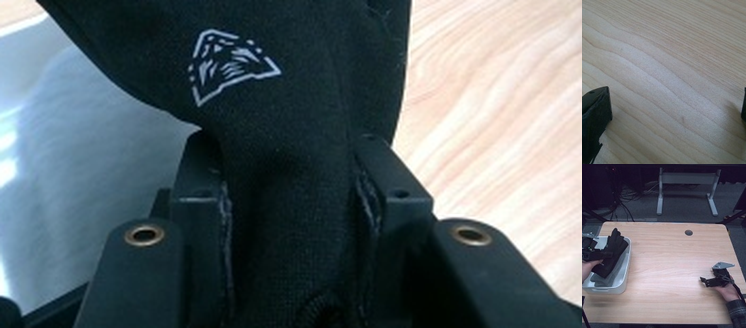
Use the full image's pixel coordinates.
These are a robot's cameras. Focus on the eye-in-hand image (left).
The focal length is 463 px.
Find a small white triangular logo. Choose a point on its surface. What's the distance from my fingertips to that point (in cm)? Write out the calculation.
Where the fingertips would meet: pixel (292, 181), depth ~ 11.2 cm
Small white triangular logo: pixel (230, 69), depth ~ 9.3 cm
Forward = object depth - fingertip depth = 9.3 - 11.2 = -1.9 cm
Right of the fingertips ~ -1.4 cm
Down from the fingertips ~ -2.3 cm
Straight-line distance = sqrt(forward**2 + right**2 + down**2) = sqrt((-1.9)**2 + (-1.4)**2 + (-2.3)**2) = 3.3 cm
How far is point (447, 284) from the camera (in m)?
0.070
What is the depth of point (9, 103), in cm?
24.9
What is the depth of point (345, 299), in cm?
8.6
